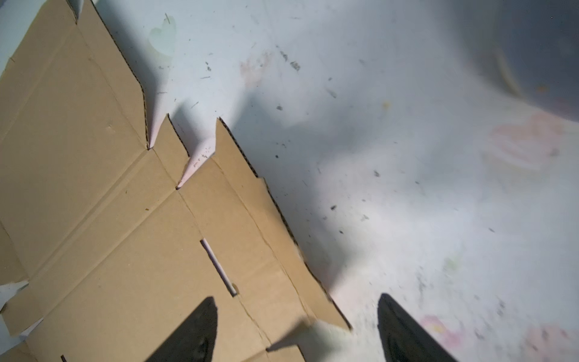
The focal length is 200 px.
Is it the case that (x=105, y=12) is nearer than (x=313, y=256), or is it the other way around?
(x=313, y=256)

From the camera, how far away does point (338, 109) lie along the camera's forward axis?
0.16 meters

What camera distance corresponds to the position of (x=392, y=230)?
15.1cm

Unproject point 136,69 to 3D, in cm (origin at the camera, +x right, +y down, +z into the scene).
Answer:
(-16.1, -11.5, 20.7)

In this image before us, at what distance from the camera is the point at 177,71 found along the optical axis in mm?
194

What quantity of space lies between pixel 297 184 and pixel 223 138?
7.8cm

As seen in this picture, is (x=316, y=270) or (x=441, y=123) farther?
(x=316, y=270)

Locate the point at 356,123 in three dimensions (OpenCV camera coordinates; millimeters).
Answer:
(47, -47, 153)

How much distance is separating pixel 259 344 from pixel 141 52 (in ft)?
0.94

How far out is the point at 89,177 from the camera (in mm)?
235

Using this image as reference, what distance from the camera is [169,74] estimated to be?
19.7 centimetres

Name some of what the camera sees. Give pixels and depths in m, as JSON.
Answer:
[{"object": "cardboard", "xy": [125, 219], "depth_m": 0.223}]

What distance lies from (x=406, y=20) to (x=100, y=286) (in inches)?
15.25

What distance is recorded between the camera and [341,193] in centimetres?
15.9

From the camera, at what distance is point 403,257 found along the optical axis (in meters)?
0.15

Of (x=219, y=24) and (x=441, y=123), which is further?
(x=219, y=24)

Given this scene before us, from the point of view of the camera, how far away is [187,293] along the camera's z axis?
0.674ft

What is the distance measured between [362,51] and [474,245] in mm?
149
